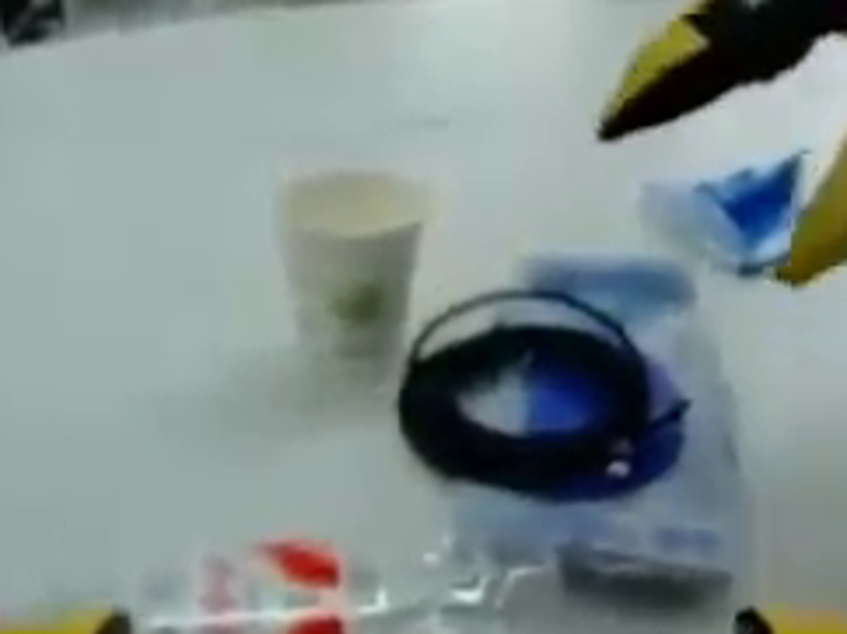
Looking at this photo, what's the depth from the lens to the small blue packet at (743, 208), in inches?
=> 19.6
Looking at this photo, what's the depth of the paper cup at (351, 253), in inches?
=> 12.6
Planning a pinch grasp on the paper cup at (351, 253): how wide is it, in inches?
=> 2.4
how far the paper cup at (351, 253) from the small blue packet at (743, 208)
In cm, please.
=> 31.9
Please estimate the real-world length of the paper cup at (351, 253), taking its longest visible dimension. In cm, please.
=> 8.8
